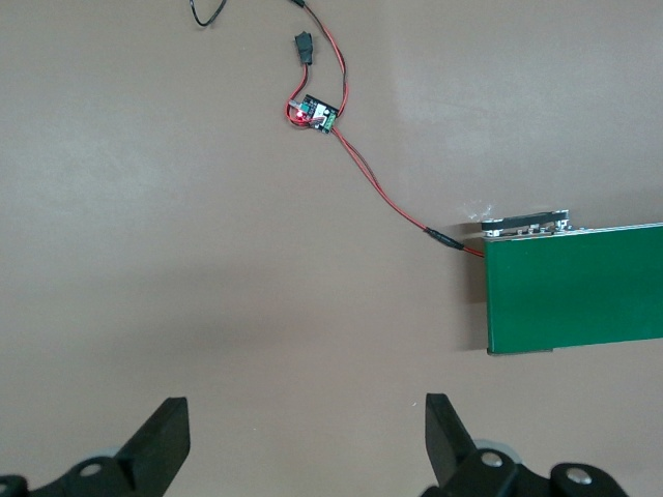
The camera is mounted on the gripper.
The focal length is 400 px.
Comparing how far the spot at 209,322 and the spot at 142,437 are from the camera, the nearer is the spot at 142,437.
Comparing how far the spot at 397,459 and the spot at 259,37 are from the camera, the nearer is the spot at 259,37.
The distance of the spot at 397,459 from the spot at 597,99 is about 59.4 cm.
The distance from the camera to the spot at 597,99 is 53.4 cm.
